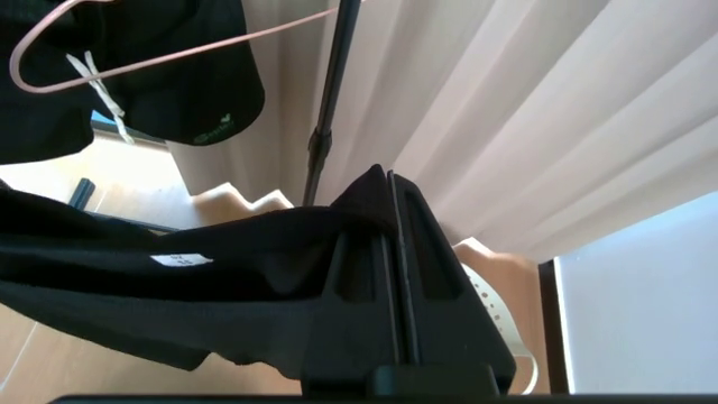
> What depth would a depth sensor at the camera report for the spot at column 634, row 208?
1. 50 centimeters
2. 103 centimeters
2.
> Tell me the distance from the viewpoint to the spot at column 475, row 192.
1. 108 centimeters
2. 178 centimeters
1.
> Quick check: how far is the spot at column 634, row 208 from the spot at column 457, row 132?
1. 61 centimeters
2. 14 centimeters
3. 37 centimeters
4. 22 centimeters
1.
